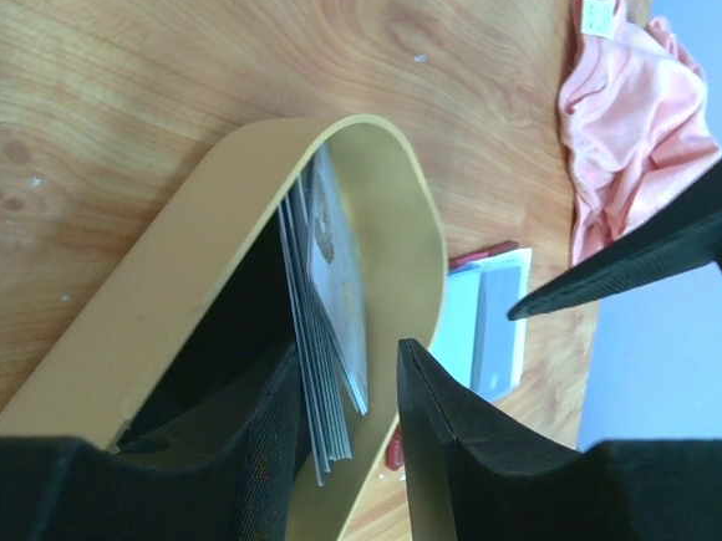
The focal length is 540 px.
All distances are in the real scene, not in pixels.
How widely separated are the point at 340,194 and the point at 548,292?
0.080 meters

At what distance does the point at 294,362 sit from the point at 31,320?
6.3 centimetres

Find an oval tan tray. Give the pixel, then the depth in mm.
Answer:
[192, 260], 118 mm

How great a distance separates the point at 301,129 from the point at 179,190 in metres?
0.036

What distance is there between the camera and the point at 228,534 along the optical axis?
0.060m

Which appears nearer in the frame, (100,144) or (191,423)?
(191,423)

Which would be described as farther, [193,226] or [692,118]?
[692,118]

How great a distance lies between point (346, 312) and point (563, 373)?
1.569 feet

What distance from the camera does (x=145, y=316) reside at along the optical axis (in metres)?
0.112

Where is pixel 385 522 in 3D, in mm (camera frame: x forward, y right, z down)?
(289, 13, 137)

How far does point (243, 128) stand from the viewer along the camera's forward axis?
152mm

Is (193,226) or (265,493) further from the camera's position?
(193,226)

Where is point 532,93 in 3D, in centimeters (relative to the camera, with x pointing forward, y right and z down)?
(37.2, 11.8, -12.2)

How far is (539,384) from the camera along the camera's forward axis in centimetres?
50.6

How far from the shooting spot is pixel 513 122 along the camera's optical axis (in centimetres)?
35.1

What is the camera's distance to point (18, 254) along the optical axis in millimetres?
119

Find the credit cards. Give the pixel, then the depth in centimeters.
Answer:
(330, 286), 15.4 centimeters

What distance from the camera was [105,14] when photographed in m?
0.127

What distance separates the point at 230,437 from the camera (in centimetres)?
7.6
